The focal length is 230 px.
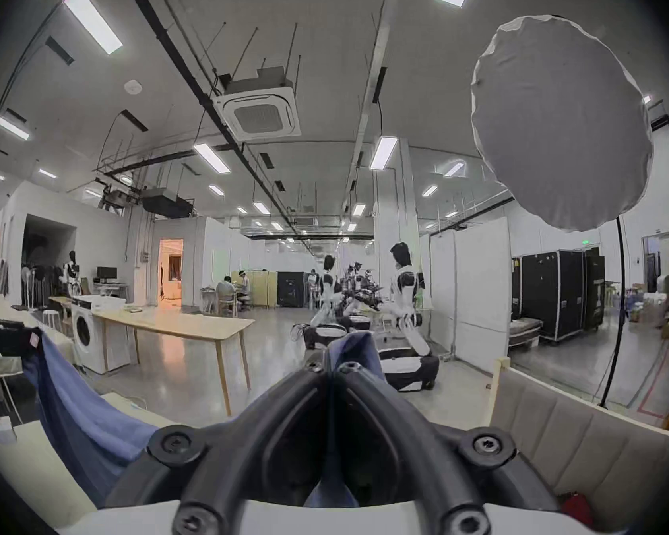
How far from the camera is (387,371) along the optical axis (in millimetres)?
2027

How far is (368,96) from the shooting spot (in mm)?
3073

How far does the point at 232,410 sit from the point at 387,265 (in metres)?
4.782

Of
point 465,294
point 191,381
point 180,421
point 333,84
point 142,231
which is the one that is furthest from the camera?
point 142,231

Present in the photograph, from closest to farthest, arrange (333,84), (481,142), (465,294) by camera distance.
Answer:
(481,142) → (465,294) → (333,84)

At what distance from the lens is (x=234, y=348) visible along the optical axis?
341.2cm

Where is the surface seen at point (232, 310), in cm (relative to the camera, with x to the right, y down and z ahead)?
(-309.7, 133.8, 636.3)

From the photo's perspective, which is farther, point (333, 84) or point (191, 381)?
point (333, 84)

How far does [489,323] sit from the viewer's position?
83.03 inches

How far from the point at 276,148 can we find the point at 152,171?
441.7 cm

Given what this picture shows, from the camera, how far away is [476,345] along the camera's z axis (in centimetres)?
231.3

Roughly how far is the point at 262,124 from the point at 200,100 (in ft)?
3.405

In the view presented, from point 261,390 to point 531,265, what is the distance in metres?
4.378

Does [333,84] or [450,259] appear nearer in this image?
[450,259]

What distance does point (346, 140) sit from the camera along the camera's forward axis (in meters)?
5.824

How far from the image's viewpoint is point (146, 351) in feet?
8.310

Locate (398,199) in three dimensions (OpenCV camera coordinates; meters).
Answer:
(1.715, -1.800, 5.681)

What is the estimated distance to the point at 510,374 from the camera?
2.087ft

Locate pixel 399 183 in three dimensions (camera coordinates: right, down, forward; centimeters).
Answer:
(177.4, -227.0, 570.3)

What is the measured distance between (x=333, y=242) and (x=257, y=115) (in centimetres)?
634.9

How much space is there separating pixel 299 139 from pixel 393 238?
154.85 inches

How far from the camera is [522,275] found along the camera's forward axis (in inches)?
121.56

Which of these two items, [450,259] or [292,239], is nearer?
[450,259]
